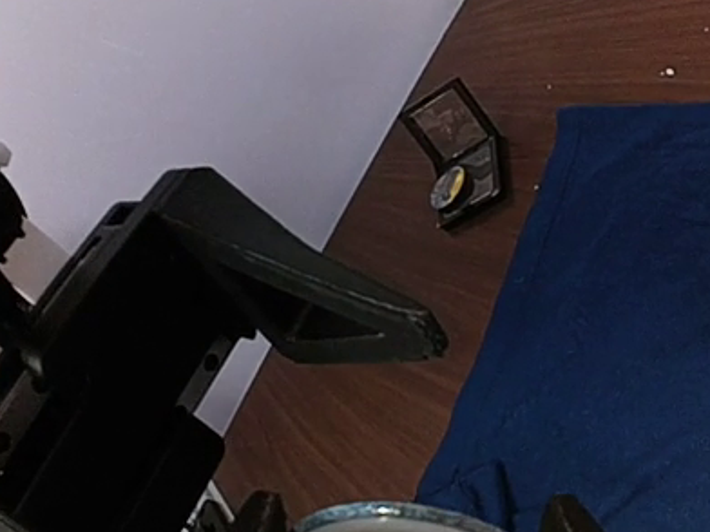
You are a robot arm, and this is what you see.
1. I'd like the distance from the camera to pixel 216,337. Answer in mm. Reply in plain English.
The distance from the camera to pixel 216,337 is 180 millimetres.
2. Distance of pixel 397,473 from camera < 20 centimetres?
no
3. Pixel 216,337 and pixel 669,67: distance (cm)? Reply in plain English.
Taking depth into account, pixel 216,337 and pixel 669,67 are 40.4 centimetres apart.
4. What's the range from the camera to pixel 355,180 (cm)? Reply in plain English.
The distance from the camera to pixel 355,180 is 77.0 centimetres.
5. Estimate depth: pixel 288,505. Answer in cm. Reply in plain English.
The camera sees pixel 288,505 at a depth of 54.2 centimetres.
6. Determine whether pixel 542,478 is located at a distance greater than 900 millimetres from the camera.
no
